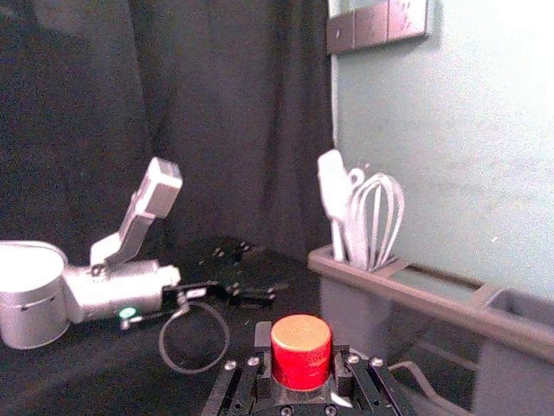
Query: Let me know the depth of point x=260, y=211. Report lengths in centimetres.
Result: 95.3 cm.
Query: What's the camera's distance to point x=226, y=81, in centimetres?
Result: 82.2 cm.
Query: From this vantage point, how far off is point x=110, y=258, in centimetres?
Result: 34.7 cm.
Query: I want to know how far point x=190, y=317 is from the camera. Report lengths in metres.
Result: 0.528 m.
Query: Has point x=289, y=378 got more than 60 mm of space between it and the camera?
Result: Yes.
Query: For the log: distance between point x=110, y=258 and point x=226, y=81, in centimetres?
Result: 59.6 cm.
